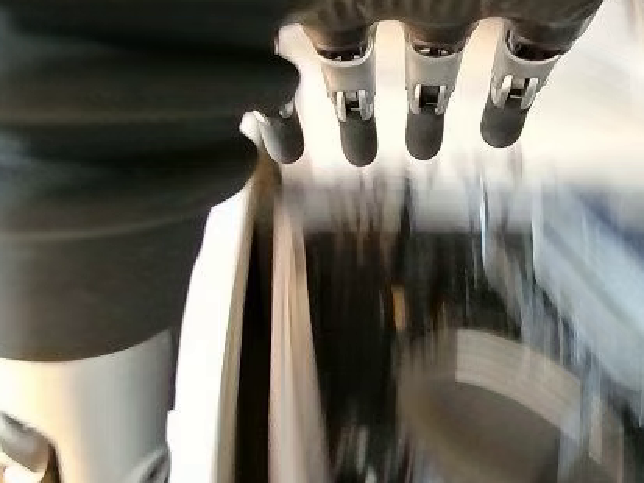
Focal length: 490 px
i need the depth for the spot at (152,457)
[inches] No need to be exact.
3

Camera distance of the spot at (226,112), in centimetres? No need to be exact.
7

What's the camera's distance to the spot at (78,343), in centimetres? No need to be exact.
7

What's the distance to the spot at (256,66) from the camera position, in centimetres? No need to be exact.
7

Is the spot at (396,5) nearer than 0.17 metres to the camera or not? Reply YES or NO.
YES

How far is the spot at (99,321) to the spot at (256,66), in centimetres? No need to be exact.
4

